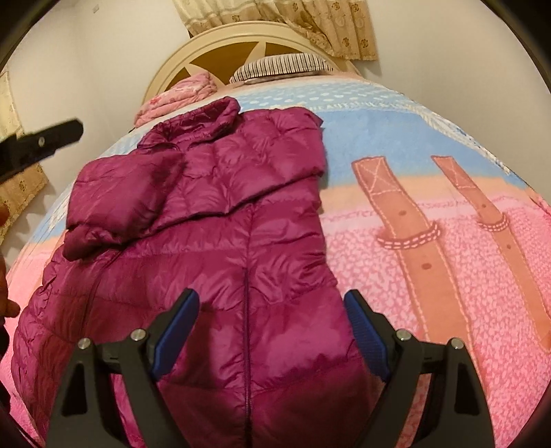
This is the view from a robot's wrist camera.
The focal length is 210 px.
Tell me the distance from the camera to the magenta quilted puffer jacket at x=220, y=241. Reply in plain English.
It's about 160 mm away.
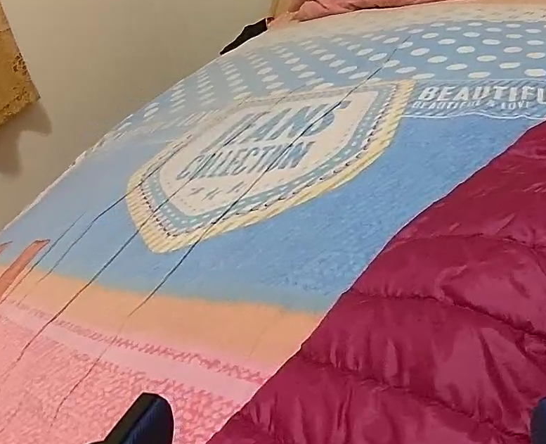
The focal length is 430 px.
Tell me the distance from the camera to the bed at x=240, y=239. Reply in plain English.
It's about 339 mm away.
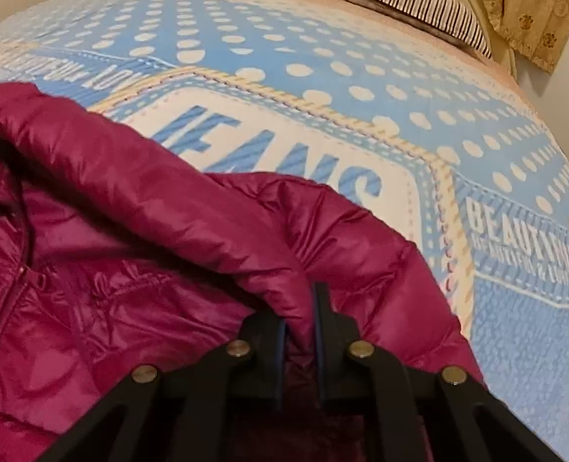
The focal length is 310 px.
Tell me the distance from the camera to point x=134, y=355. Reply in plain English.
It's about 99 mm away.
